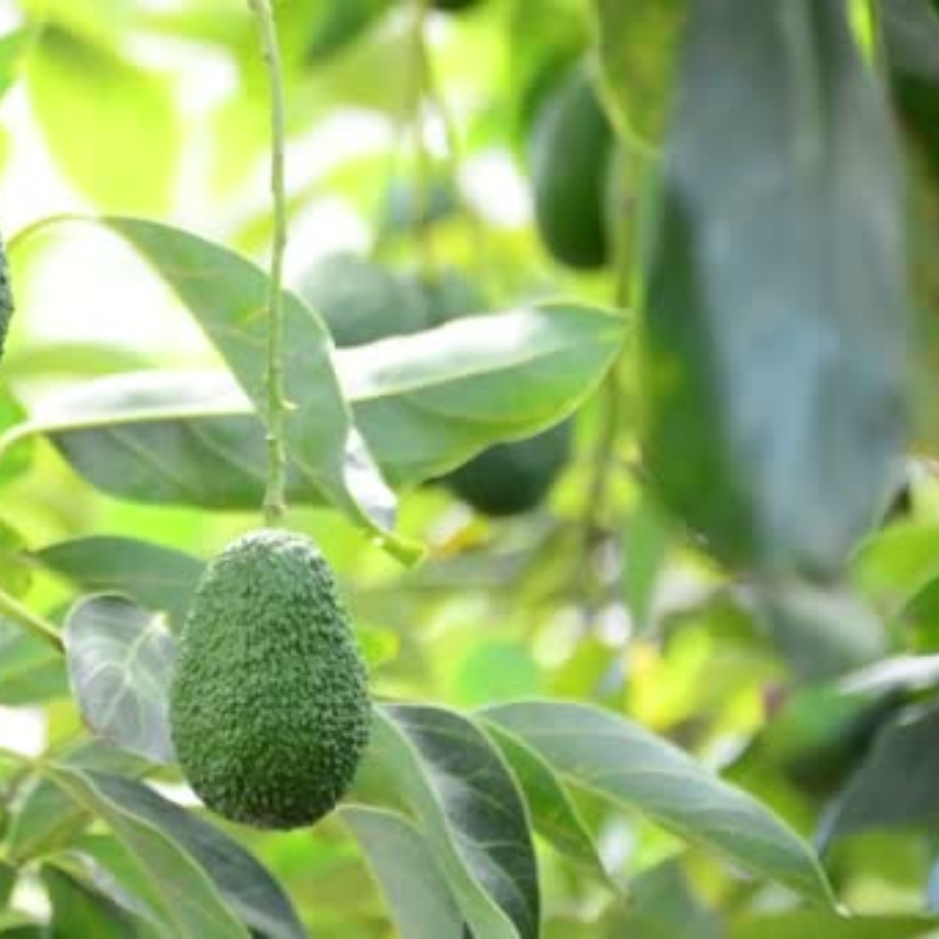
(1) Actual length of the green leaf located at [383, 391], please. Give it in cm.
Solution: 18
